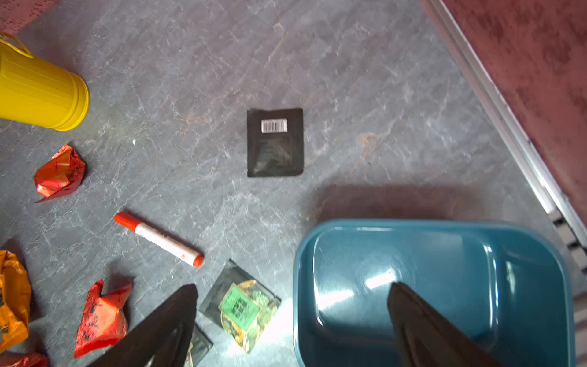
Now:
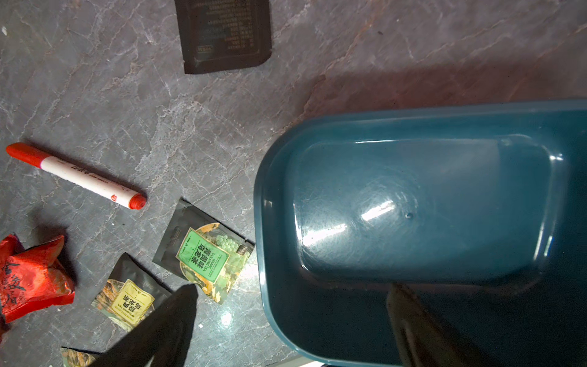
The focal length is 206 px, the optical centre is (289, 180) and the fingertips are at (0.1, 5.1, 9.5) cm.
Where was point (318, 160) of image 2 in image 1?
[331, 239]
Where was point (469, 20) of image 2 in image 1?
[421, 161]
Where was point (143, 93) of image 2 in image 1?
[216, 185]
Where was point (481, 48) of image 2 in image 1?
[430, 177]
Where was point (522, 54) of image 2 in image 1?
[455, 182]
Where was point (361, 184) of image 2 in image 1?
[361, 258]
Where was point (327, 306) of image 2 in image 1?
[338, 356]
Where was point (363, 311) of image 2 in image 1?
[366, 362]
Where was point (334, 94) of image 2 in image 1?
[341, 196]
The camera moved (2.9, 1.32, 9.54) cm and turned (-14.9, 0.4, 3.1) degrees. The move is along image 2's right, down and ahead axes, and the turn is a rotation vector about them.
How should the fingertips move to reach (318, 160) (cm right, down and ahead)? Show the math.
Match in image 1: (331, 239)
Lens distortion: small, but non-square pixels can throw off triangulation
Depth ≈ 18.8 cm
Right of the camera = (x - centre x) · depth / focal length = (318 - 289) · 18.8 / 206 = 2.6 cm
Down from the camera = (y - centre y) · depth / focal length = (160 - 180) · 18.8 / 206 = -1.8 cm
Offset = (right, down, depth) - fingertips = (2.6, -1.8, 18.8) - (0.1, 5.1, 9.5) = (2.5, -6.9, 9.3) cm
Between the fingers? no
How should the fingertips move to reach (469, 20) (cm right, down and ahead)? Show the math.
Match in image 1: (421, 161)
Lens distortion: small, but non-square pixels can throw off triangulation
Depth ≈ 15.4 cm
Right of the camera ≈ 13.5 cm
Down from the camera ≈ -11.2 cm
Offset = (right, down, depth) - fingertips = (13.5, -11.2, 15.4) - (0.1, 5.1, 9.5) = (13.4, -16.3, 5.9) cm
Between the fingers? no
